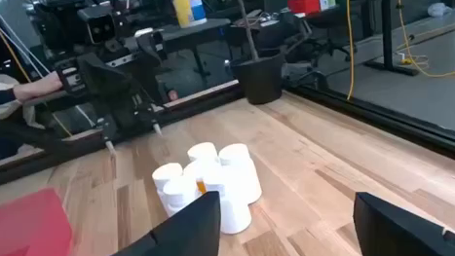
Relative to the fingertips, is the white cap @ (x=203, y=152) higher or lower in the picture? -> higher
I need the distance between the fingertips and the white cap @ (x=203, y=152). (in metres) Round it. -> 0.31
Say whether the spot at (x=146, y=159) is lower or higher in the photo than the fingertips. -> higher
